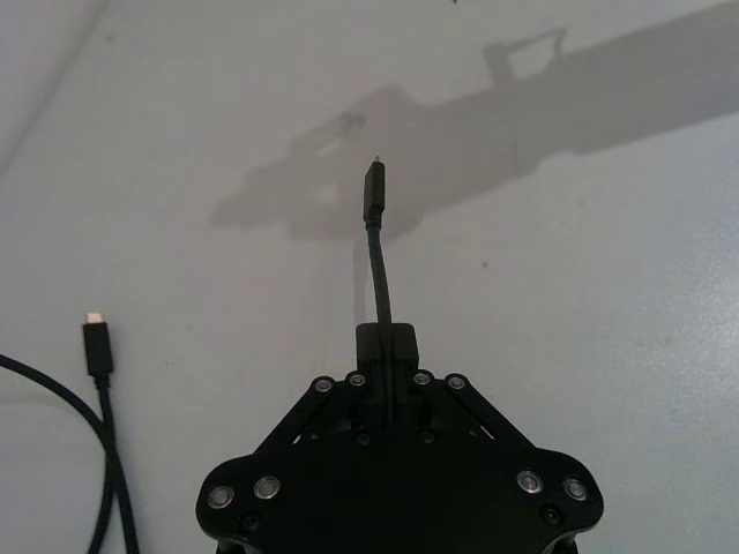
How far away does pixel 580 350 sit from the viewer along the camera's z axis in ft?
0.56

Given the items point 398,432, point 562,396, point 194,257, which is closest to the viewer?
point 398,432

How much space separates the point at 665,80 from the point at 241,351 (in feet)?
0.82

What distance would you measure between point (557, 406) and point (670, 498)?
4.2cm

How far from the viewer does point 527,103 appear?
0.24 m

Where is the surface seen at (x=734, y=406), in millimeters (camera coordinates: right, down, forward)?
(124, 43, 152)

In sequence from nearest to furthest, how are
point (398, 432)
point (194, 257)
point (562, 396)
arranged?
point (398, 432) → point (562, 396) → point (194, 257)

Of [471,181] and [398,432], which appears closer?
[398,432]

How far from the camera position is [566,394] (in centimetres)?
16.5

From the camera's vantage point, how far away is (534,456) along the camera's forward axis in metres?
0.11

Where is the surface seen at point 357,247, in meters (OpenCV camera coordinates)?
(-0.005, -0.015, 0.214)

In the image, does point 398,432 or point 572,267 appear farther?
point 572,267

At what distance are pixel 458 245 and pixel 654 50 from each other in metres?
0.17

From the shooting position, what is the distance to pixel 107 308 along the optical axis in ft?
0.73

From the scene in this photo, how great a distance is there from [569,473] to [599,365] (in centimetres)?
7.4

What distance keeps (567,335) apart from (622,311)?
0.02m

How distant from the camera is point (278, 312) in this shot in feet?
0.67

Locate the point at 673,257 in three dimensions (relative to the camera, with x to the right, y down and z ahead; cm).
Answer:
(12.3, -0.8, 18.2)

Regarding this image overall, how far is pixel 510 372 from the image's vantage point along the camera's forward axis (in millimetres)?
173

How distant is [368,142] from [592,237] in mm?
123

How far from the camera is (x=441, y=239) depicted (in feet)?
0.67

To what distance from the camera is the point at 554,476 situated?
10.5 centimetres

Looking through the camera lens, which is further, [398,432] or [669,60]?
[669,60]
